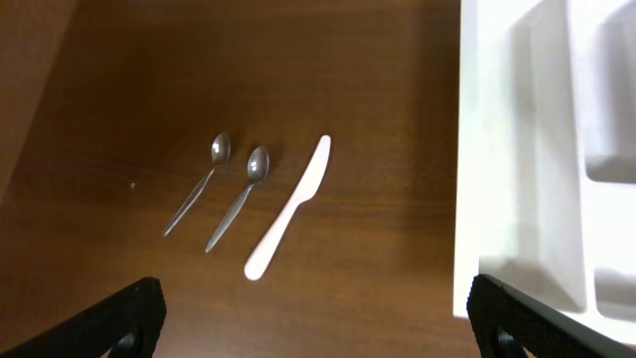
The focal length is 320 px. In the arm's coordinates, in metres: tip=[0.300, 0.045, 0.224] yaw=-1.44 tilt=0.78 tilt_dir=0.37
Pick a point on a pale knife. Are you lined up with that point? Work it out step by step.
Pale knife: at (289, 210)
Going straight down, the gripper lands at: (372, 284)
Gap right in the image ≈ -0.085 m
Gap up in the image ≈ 0.077 m
Image right, in the arm's axes = (cos(yaw), sin(yaw)) = (cos(-1.44), sin(-1.44)) = (0.130, -0.991)
Image up, in the arm's axes = (-sin(yaw), cos(yaw)) = (0.991, 0.130)
Move = gap right × image right + gap up × image up = -0.085 × (0.130, -0.991) + 0.077 × (0.991, 0.130) = (0.065, 0.094) m
New position = tip + move = (0.300, 0.045) + (0.065, 0.094) = (0.365, 0.139) m
Length of the move = √(0.065² + 0.094²) = 0.114 m
Lined up (within 0.02 m)? 0.114 ≥ 0.02, so no
